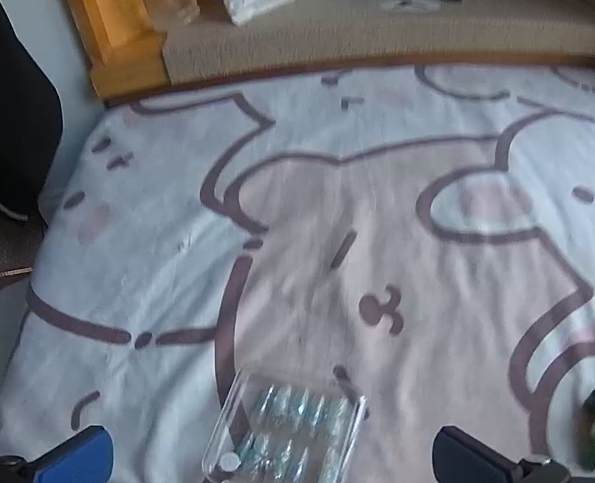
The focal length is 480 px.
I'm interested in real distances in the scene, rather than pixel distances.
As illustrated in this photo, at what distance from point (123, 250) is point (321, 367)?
0.180 metres

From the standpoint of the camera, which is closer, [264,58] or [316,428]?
[316,428]

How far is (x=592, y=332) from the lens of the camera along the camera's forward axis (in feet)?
0.896

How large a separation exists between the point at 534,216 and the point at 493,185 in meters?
0.042

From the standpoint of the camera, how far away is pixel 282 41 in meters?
0.489

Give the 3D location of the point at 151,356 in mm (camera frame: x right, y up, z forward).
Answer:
(-88, -67, 281)

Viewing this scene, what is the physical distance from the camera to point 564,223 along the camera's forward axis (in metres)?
0.344

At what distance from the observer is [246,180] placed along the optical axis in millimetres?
385

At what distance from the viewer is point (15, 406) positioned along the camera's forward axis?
0.269 metres

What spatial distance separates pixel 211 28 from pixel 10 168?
0.271 m

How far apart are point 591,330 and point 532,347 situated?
5.1cm

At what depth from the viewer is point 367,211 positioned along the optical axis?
349mm

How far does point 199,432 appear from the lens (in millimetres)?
236

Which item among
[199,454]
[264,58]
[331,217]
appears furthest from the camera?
[264,58]

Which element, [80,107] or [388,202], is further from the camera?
[80,107]

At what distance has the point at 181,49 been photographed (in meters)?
0.485

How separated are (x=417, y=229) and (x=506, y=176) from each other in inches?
4.46

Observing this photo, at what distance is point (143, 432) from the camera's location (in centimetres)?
24.0

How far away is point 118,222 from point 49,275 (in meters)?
0.070

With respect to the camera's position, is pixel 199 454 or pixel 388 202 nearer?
pixel 199 454

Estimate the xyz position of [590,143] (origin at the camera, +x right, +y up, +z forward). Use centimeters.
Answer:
(28.9, 10.8, 42.0)

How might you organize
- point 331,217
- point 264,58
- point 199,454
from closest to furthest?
1. point 199,454
2. point 331,217
3. point 264,58

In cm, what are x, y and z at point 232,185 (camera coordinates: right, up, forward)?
(-5.1, 4.5, 38.6)
